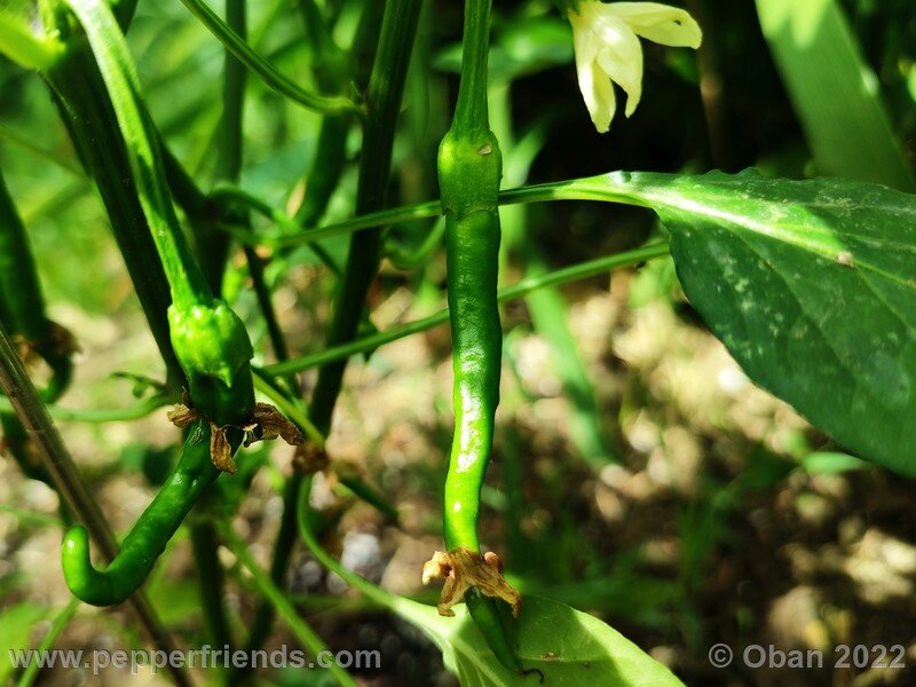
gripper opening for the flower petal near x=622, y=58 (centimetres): 0.6
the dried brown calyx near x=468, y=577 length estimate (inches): 0.5
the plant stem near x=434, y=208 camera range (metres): 0.170
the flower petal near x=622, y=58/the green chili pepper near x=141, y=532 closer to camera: green chili pepper
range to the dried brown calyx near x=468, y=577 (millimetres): 151
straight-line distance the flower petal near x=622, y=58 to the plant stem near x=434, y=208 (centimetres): 3.3
